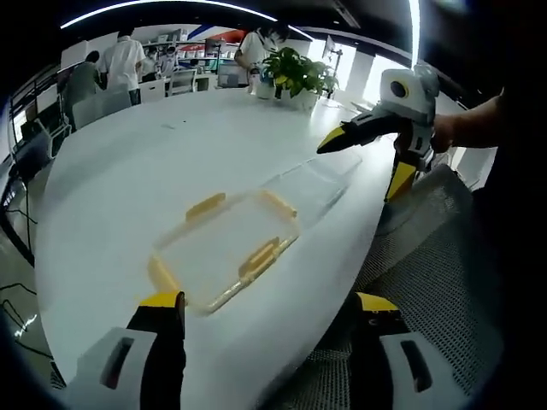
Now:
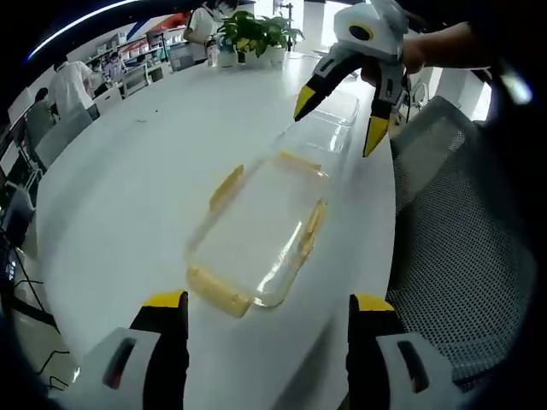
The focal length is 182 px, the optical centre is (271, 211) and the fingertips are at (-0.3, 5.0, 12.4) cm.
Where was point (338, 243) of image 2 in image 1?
[283, 281]
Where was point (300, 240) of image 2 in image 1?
[241, 267]
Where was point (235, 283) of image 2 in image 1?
[182, 284]
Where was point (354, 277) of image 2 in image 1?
[287, 314]
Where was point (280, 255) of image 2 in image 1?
[224, 275]
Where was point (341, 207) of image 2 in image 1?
[300, 253]
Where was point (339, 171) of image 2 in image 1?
[315, 221]
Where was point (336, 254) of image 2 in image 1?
[277, 289]
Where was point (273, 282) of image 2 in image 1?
[211, 294]
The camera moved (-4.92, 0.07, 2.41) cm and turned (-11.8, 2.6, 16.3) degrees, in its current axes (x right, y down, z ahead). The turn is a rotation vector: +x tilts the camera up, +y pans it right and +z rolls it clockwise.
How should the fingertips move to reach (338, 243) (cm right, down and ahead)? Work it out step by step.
Match in image 1: (283, 281)
Lens distortion: small
Without the rotation = (283, 281) rotated by (11.8, -2.6, -16.3) degrees = (287, 236)
Disparity in x = 287 − 338 = -51 px
Pixels from centre = 287 − 271 = 16 px
Depth = (focal length × move right − pixels from centre × move ahead) ÷ disparity = (182 × (-4.92) − 16 × 2.41) ÷ (-51) = (-895.44 − 38.56) ÷ (-51) = -934 ÷ (-51) = 18.3 cm
Right of the camera ≈ 7.3 cm
Down from the camera ≈ 3.5 cm
From the fingertips = (right, down, depth) − fingertips = (7.3, 3.5, 18.3) − (-0.3, 5.0, 12.4) = (7.6, -1.5, 5.9) cm
Between the fingers? no
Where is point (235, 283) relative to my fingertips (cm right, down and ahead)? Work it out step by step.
Match in image 1: (182, 284)
Lens distortion: too large to triangulate
Depth ≈ 15.5 cm
Right of the camera ≈ -3.3 cm
Down from the camera ≈ 6.7 cm
From the fingertips = (right, down, depth) − fingertips = (-3.3, 6.7, 15.5) − (-0.3, 5.0, 12.4) = (-3.0, 1.7, 3.1) cm
Between the fingers? no
